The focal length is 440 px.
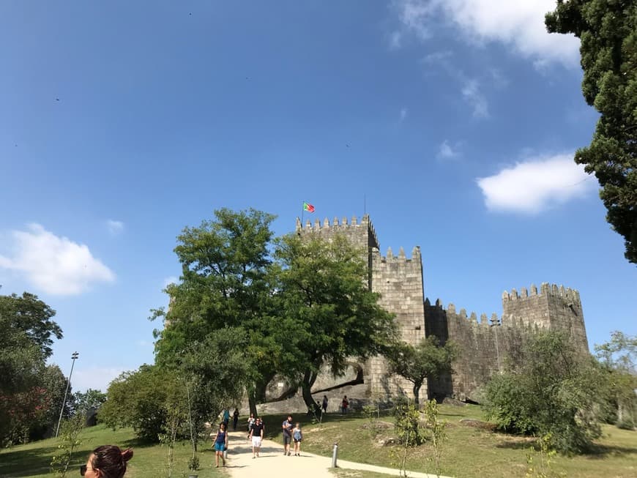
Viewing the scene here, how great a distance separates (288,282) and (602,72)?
63.3 feet

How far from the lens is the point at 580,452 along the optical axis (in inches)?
585

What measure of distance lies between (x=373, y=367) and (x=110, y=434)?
60.7 ft

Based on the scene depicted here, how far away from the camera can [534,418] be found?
1549cm

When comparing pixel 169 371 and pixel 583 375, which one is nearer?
pixel 583 375

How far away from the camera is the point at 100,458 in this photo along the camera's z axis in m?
3.16

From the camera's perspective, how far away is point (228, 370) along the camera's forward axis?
59.7 feet

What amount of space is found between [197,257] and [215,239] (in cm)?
137

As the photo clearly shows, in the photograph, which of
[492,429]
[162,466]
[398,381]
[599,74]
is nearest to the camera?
[599,74]

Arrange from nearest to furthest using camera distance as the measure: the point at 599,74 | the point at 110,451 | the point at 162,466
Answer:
the point at 110,451 < the point at 599,74 < the point at 162,466

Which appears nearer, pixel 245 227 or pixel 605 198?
pixel 605 198

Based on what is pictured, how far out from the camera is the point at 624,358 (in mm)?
17000

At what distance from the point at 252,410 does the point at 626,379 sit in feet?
55.9

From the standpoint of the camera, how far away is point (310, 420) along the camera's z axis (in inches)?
985

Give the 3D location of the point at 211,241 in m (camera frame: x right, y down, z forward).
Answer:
(-5.86, 0.16, 24.14)

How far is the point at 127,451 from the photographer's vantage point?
10.9ft

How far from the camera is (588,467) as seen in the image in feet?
43.0

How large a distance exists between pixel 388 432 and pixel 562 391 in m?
7.50

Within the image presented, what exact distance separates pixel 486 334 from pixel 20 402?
112ft

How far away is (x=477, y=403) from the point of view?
36.0 m

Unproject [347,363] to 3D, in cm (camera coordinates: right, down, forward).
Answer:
(222, 956, 3369)

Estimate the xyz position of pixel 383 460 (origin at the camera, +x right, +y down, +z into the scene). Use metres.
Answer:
(2.39, 8.18, 16.17)

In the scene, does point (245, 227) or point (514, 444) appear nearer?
point (514, 444)
